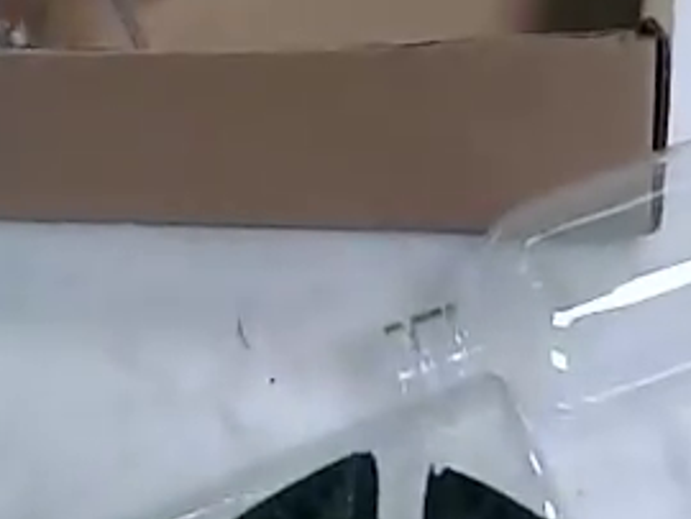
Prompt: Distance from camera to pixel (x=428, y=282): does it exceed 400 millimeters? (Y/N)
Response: N

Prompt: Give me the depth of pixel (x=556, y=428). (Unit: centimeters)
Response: 20.3 centimeters

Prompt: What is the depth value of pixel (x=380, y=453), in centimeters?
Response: 20.6 centimeters

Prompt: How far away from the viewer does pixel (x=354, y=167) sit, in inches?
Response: 8.6 inches

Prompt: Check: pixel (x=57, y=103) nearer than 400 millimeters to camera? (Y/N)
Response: Y

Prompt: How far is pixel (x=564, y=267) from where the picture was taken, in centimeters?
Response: 22.2 centimeters

